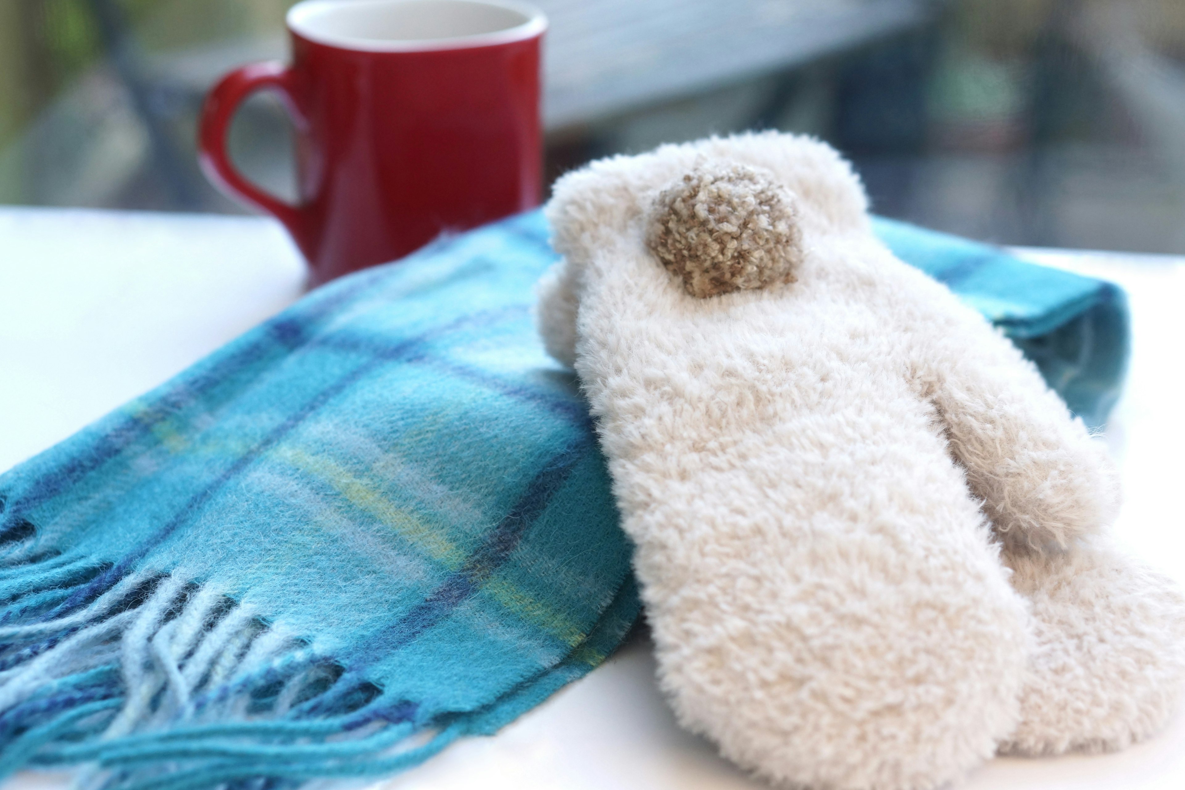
<question>Is the mug handle nearer than 130 centimetres to the camera or not?
A) Yes B) No</question>
<answer>A)</answer>
<question>Find the distance between the beige pom pom located at x=725, y=231 and the spot at x=321, y=249.
A) 3.9 centimetres B) 12.4 centimetres C) 22.0 centimetres D) 7.0 centimetres</question>
<answer>C)</answer>
<question>Is the beige pom pom out past 30 centimetres from the camera?
A) Yes B) No</question>
<answer>A)</answer>
